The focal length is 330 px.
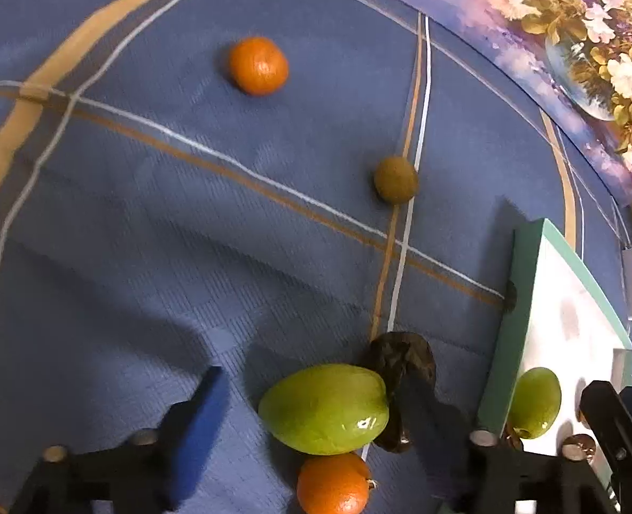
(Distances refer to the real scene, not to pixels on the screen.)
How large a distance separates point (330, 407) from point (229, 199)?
0.099m

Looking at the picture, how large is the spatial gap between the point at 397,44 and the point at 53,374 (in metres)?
0.317

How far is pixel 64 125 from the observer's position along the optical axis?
0.121 metres

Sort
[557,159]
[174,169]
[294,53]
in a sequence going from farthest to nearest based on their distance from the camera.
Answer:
[557,159], [294,53], [174,169]

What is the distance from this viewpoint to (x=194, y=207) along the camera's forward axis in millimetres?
139

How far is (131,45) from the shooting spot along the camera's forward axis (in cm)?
14.5

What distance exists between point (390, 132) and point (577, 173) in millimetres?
325

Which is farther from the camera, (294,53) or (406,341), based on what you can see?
(294,53)

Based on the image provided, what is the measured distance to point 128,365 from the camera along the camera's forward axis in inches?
4.44

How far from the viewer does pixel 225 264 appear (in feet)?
0.454

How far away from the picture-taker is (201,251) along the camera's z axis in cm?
13.6

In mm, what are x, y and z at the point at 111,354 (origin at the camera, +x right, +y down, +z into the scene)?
(-84, 38, 111)

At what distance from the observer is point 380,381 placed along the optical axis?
4.66 inches

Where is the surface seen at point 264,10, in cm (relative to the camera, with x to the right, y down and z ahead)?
(-3.6, -18.1, 18.7)

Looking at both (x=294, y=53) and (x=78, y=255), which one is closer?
(x=78, y=255)

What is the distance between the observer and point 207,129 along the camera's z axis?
0.493 ft

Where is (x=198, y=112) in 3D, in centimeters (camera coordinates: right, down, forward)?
(-6.0, -7.6, 15.1)

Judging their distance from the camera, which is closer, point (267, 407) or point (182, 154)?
point (267, 407)

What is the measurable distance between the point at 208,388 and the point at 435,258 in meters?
0.144

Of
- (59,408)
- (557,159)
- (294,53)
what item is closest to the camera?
(59,408)

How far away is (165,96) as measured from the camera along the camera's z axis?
0.478 ft

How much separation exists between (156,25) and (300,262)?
0.589 ft

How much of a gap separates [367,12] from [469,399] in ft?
1.030
